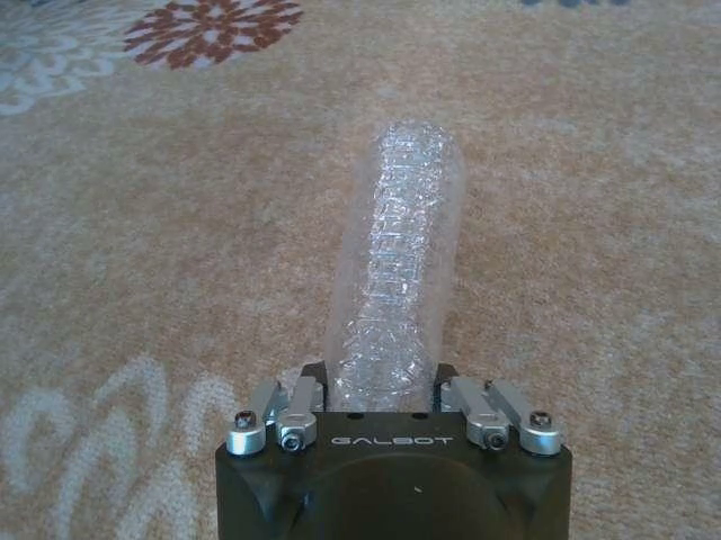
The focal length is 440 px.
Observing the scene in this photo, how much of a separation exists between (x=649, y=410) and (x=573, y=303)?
5.8 cm

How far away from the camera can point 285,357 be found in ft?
0.716

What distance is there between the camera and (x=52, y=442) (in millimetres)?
201

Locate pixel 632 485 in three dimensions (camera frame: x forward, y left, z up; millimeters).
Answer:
(169, -107, -82)

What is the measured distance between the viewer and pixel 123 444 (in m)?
0.198

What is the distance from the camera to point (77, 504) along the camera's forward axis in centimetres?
18.4

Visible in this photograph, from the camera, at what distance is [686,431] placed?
0.179 meters

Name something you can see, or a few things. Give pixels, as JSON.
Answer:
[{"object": "clear crinkled plastic tube", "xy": [397, 293]}]

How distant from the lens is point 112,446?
198 millimetres

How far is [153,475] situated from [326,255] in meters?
0.137

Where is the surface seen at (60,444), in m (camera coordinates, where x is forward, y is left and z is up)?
(0.200, 0.135, -0.079)

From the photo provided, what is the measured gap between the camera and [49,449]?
7.82 inches

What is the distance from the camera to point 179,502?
181 millimetres
